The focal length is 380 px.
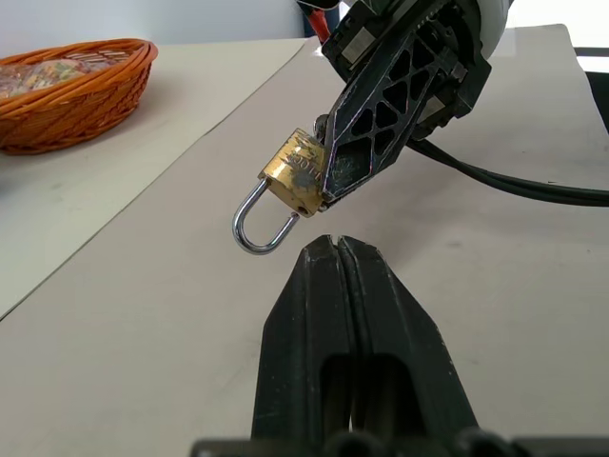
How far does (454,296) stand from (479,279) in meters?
0.020

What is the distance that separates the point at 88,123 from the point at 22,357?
0.992 feet

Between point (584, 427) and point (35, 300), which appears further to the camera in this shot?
point (35, 300)

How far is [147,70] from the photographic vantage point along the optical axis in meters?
0.488

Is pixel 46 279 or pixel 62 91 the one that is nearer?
pixel 46 279

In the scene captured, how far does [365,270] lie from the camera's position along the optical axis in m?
0.075

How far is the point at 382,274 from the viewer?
7.4 centimetres

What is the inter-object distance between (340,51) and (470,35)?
0.050m

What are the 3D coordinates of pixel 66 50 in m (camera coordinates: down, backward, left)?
(-0.278, -0.573, 0.367)

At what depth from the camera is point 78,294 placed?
0.265m

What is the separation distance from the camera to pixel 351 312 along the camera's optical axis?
0.218ft

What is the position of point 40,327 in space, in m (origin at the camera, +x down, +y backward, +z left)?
(0.065, -0.247, 0.175)

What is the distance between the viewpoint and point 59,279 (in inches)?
11.06

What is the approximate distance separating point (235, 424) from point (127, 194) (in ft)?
0.840

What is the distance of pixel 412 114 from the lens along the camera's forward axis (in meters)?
0.133

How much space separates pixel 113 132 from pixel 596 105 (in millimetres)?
538

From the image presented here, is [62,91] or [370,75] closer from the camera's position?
[370,75]

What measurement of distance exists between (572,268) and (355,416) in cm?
20.7

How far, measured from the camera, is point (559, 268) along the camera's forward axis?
0.215 metres

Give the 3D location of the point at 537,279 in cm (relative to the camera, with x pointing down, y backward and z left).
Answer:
(2.8, -21.2, -13.3)

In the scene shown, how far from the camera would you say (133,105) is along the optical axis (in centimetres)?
49.5

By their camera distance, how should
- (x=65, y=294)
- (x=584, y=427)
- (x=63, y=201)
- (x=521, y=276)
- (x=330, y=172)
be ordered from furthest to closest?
(x=63, y=201)
(x=65, y=294)
(x=521, y=276)
(x=584, y=427)
(x=330, y=172)

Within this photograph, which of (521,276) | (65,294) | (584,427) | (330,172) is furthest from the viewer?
(65,294)
